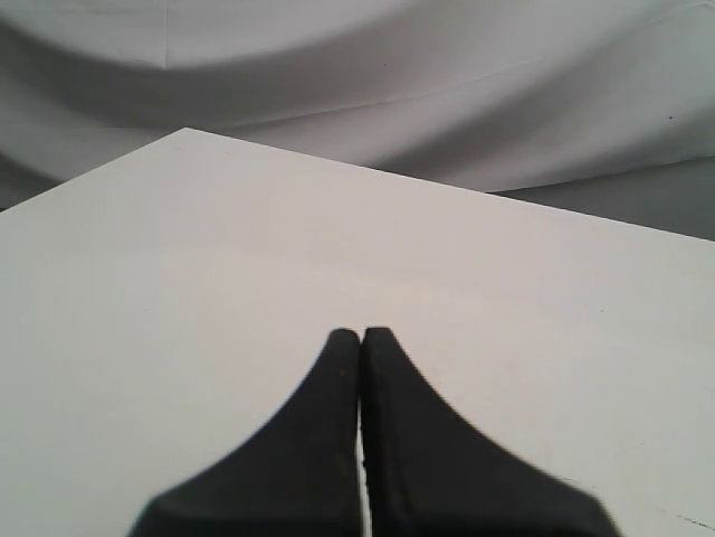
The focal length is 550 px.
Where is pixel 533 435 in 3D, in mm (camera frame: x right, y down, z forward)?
(113, 121, 351)

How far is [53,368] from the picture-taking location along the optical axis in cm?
36.2

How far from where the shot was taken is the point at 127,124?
1036 millimetres

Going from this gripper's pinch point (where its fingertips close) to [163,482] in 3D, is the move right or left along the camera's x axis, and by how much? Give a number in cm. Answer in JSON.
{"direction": "left", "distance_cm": 10.5}

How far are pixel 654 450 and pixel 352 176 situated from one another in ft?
1.438

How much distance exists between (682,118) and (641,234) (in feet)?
0.821

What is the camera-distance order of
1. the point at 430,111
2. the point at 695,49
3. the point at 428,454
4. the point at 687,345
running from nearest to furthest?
the point at 428,454, the point at 687,345, the point at 695,49, the point at 430,111

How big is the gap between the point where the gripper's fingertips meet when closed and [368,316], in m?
0.324

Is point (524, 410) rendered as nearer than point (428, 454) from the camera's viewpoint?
No

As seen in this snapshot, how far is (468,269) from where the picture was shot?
519mm

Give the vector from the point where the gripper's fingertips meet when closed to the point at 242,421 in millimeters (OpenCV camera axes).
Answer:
(-71, 77, 221)

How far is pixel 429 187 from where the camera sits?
673mm

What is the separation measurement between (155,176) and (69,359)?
300mm

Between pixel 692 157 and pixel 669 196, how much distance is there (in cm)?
6.4

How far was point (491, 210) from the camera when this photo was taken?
2.067 ft

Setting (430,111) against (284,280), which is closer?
(284,280)

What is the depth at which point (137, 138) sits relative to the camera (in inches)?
40.95

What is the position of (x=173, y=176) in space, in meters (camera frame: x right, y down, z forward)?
(-0.208, -0.077, 0.630)

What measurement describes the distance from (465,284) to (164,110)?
72.4 centimetres

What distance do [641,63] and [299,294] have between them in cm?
58.4

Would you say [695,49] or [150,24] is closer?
[695,49]

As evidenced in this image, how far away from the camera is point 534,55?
77.2 centimetres

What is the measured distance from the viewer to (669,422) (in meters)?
0.372

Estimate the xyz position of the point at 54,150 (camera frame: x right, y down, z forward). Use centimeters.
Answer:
(-58.3, -18.0, 107.5)

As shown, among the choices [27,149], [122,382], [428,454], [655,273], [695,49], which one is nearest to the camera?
[428,454]

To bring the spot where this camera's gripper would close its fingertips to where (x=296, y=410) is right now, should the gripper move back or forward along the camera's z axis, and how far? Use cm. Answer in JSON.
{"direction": "back", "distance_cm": 3.8}

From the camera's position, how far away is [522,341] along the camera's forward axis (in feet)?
1.418
